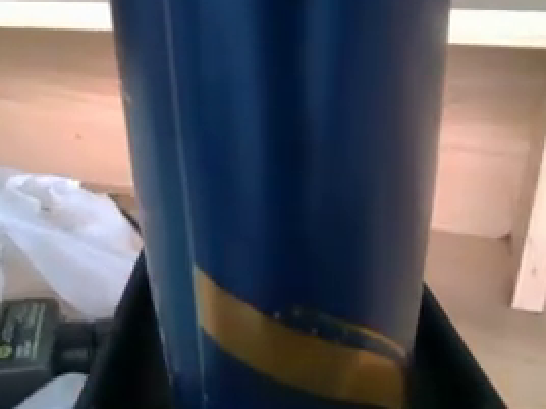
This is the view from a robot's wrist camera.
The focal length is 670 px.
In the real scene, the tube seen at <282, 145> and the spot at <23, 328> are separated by 306 mm, point to point.
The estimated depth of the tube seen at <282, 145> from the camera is 55 mm.
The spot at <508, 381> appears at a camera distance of 378 mm.
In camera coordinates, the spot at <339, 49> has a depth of 53 mm.
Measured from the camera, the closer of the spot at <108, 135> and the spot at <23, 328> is the spot at <23, 328>.
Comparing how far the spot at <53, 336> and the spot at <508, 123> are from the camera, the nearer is the spot at <53, 336>.
